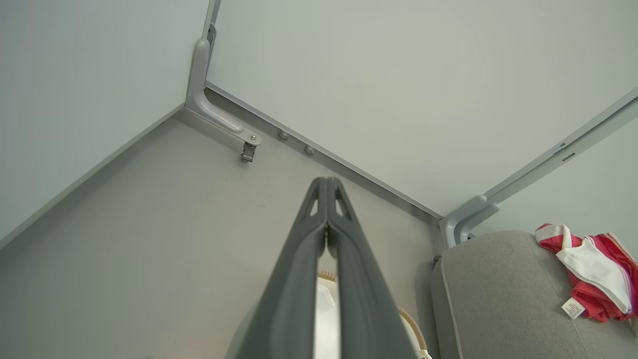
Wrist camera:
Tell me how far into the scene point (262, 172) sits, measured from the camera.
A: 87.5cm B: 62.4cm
B: 62.4cm
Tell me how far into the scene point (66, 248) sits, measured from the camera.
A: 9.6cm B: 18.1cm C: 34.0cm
C: 34.0cm
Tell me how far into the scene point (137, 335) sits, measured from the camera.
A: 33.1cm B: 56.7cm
A: 33.1cm
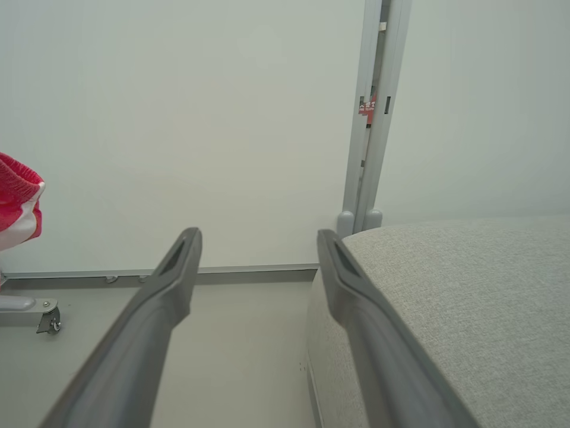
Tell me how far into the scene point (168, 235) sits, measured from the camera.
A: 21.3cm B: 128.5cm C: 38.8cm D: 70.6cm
D: 70.6cm
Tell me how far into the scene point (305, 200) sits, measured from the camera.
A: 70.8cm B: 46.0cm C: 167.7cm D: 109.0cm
A: 70.8cm
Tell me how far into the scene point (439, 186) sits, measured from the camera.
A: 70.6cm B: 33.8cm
A: 70.6cm
